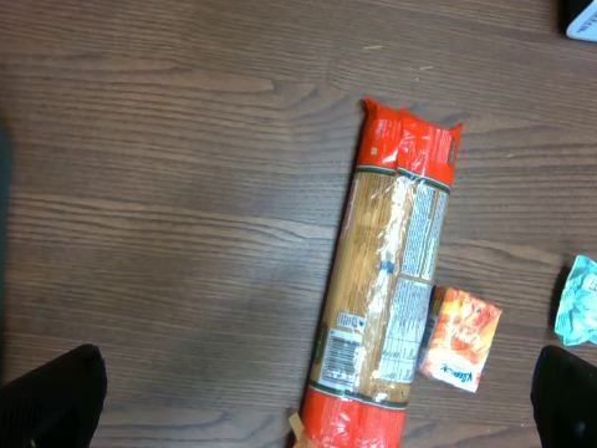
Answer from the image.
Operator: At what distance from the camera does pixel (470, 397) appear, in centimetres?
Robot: 35.1 centimetres
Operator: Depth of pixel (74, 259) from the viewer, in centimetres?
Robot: 33.4 centimetres
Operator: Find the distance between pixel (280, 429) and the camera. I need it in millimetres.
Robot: 336 millimetres
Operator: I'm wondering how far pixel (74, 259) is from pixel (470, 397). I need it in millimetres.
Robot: 359 millimetres
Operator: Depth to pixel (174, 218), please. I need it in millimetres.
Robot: 343 millimetres
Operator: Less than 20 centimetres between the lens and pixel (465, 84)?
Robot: No
